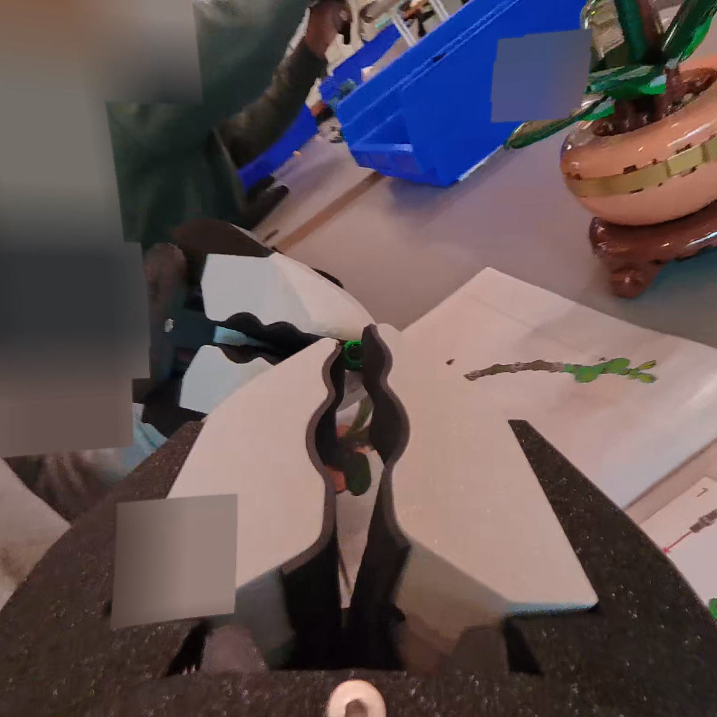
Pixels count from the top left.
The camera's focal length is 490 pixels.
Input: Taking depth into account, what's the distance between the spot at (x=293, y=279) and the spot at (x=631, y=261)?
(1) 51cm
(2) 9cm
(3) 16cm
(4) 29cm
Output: 3
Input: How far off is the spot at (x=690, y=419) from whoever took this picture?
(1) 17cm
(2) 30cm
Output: 1
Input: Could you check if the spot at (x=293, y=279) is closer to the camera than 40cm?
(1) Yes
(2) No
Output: 1
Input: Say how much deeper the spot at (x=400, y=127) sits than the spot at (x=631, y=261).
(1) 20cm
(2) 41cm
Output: 2
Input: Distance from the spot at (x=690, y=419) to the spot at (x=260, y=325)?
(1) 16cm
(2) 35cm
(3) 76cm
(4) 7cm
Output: 1
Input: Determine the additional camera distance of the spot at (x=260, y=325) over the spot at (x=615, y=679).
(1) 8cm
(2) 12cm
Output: 2
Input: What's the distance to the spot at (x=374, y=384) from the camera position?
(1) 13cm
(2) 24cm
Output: 1
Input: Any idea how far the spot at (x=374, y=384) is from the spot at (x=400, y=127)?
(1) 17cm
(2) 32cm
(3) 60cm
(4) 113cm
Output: 3
